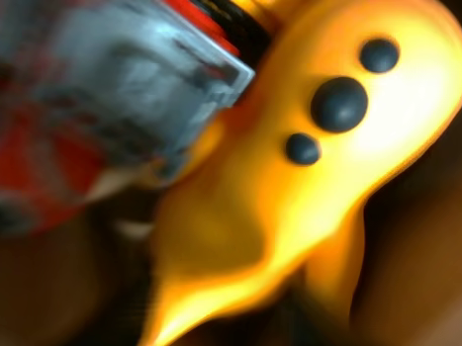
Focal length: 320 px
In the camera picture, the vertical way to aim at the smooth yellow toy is up.
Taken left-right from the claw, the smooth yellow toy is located 0.033 m to the right.
